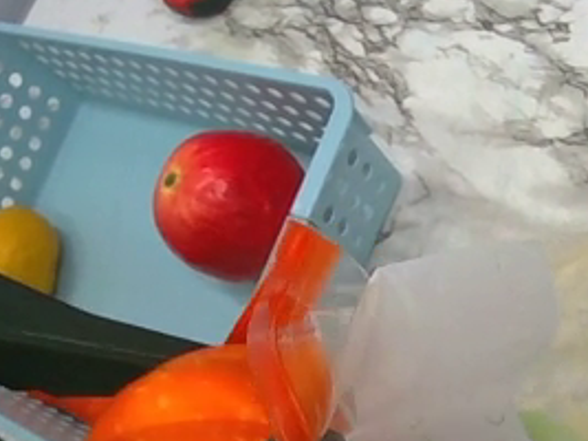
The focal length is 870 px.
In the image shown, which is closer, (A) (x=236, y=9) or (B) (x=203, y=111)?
(B) (x=203, y=111)

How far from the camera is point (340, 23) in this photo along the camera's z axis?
0.527 m

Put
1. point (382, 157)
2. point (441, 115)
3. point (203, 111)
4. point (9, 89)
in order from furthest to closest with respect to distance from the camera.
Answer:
point (9, 89)
point (203, 111)
point (441, 115)
point (382, 157)

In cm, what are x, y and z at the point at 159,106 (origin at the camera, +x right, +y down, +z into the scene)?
(-8.2, -6.8, 55.4)

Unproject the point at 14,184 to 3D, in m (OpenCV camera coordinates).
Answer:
(-0.186, -0.023, 0.596)

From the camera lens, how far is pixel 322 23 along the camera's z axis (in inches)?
21.04

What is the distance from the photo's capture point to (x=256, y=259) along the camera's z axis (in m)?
0.434

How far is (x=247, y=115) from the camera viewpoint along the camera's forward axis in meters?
0.484

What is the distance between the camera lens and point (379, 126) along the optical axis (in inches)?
18.97

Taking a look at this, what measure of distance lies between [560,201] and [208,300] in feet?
0.663

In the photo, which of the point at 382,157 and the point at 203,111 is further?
the point at 203,111

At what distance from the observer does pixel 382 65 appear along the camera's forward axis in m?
0.498

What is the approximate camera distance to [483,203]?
1.410 ft

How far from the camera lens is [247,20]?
0.569 metres

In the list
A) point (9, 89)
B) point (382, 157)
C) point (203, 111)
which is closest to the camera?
point (382, 157)

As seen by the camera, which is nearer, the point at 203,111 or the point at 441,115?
the point at 441,115

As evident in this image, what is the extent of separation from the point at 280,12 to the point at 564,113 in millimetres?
206

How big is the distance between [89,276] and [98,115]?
0.118 meters

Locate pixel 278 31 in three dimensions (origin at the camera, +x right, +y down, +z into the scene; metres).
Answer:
(-0.009, -0.114, 0.551)

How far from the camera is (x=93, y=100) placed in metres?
0.609

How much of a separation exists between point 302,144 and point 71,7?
0.940 feet

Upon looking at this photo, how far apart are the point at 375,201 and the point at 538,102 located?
95mm

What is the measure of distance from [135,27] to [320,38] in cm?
16.0
